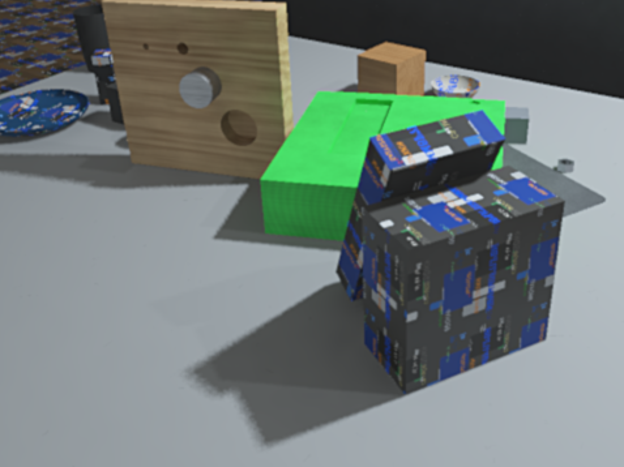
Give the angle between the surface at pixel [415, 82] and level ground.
about 90°

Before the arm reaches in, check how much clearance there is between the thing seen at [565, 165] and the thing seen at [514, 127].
about 6 cm

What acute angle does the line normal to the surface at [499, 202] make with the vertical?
about 0°

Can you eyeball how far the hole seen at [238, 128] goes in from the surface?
about 2 cm

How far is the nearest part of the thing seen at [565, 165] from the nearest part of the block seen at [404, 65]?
about 22 cm

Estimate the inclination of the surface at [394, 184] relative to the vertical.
about 23°

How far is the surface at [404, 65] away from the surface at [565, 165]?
about 24 cm

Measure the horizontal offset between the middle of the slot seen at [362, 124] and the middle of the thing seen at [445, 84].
about 24 cm

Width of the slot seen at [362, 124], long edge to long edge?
about 4 cm

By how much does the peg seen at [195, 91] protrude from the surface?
about 2 cm

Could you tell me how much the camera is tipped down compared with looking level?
about 32°

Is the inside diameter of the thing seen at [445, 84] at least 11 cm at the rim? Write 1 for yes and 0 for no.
0

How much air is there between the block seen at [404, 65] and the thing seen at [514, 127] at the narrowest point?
about 13 cm

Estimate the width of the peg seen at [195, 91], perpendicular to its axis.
about 4 cm

